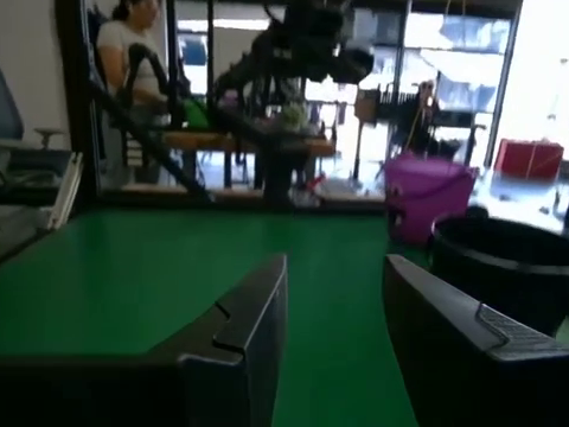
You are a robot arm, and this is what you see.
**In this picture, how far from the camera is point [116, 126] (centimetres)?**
79.6

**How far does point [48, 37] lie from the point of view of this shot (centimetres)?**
320.4

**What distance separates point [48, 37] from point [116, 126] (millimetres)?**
3134

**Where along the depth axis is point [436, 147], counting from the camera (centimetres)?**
384.6

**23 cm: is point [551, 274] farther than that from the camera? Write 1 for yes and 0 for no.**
1

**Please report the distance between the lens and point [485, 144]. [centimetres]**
426.9

